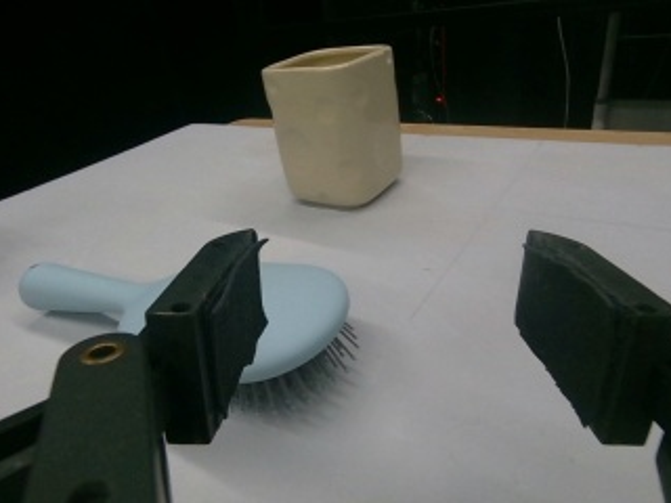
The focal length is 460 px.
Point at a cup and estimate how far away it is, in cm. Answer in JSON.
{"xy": [330, 93], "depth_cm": 30.0}
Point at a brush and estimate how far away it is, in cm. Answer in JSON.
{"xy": [307, 346], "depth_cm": 17.0}
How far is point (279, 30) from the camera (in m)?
1.413
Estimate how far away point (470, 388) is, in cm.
19.1
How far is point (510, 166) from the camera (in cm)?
38.3
